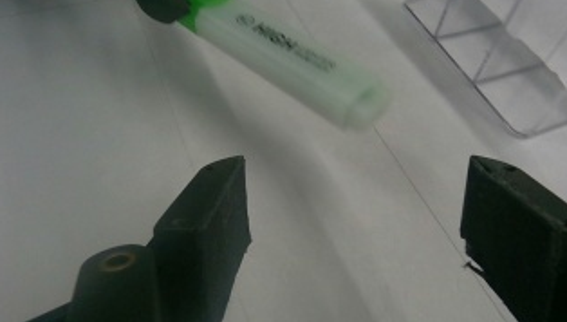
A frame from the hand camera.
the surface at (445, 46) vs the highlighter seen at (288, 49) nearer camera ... the highlighter seen at (288, 49)
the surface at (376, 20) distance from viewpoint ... 25.1 centimetres
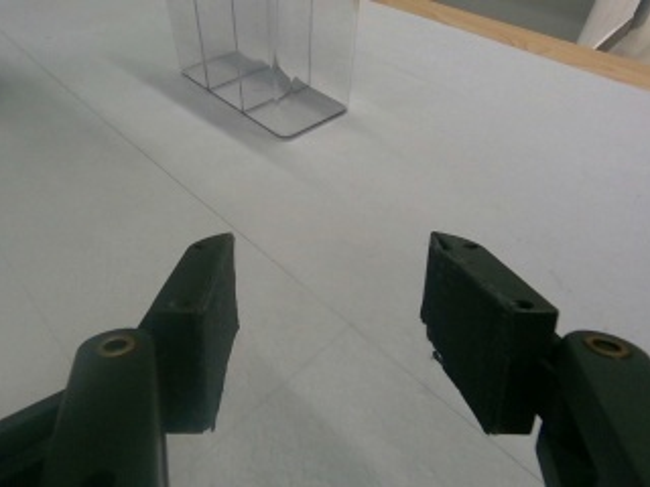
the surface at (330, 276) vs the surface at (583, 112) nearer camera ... the surface at (330, 276)
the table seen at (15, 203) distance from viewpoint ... 22.4 centimetres
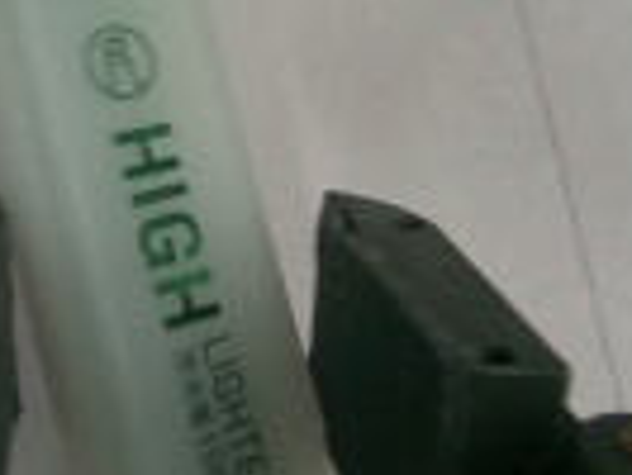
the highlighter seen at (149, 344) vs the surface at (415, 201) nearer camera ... the highlighter seen at (149, 344)
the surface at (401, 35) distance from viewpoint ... 16.4 centimetres
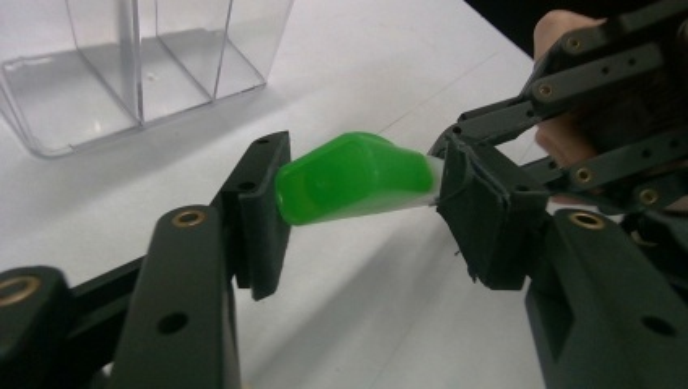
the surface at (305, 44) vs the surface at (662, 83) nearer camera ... the surface at (662, 83)
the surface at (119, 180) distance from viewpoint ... 15.6 centimetres
